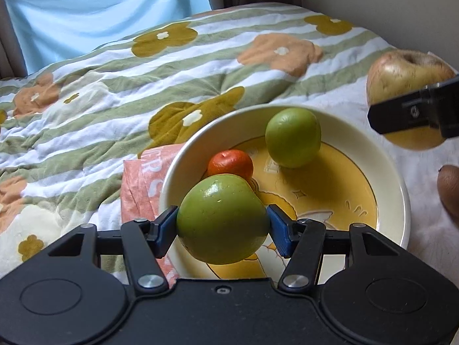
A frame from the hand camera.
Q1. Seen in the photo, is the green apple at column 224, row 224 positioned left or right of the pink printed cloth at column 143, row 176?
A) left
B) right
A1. B

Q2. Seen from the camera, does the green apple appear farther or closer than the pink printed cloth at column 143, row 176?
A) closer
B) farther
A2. A

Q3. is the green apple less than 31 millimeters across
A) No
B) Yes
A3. A

